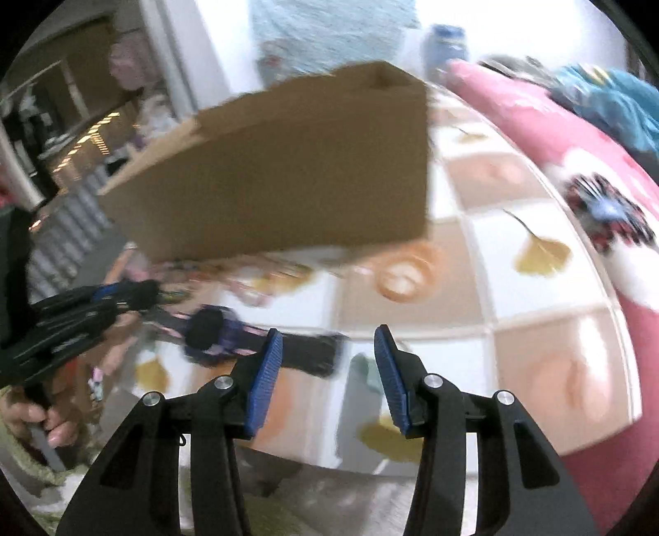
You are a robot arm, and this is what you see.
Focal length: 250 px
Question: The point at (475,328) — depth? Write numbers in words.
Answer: Twelve centimetres.

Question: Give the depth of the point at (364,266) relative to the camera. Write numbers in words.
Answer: Seventeen centimetres.

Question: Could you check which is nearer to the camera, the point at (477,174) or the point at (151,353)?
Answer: The point at (151,353).

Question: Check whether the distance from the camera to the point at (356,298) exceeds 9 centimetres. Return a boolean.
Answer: True

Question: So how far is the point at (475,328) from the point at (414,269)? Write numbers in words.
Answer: Six centimetres.

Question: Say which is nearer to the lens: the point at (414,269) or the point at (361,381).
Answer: The point at (361,381).

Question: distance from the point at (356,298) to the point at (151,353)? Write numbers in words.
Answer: Seventeen centimetres.

